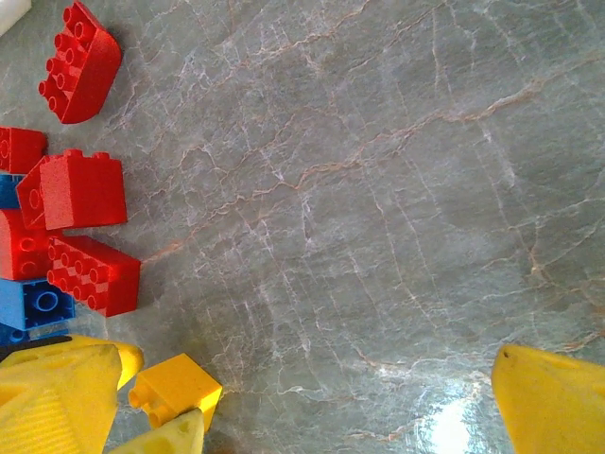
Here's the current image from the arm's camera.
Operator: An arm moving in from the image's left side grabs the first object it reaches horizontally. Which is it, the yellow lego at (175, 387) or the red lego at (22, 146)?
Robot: the red lego
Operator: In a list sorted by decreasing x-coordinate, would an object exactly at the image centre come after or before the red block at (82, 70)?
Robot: before
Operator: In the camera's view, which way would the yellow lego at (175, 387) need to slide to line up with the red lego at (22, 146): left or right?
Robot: left
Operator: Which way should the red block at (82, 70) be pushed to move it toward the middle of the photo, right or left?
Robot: right
